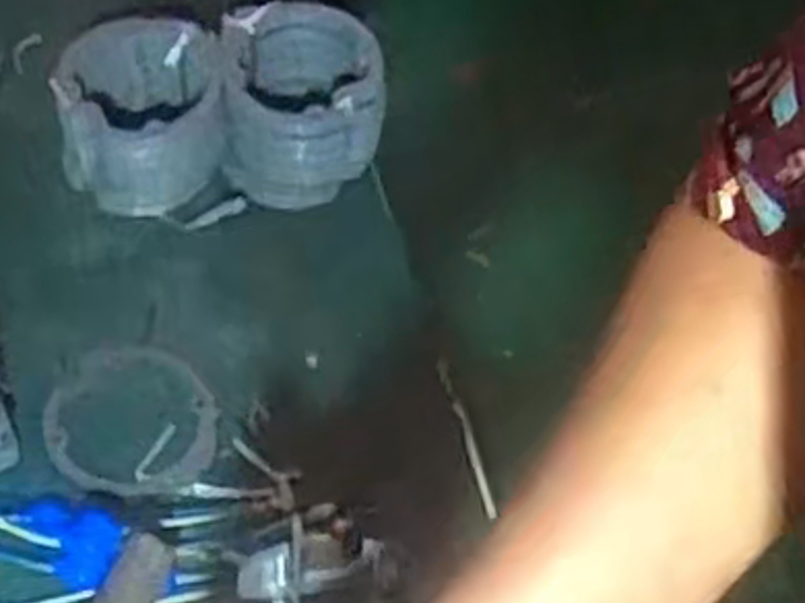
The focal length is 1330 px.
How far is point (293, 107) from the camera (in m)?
0.82
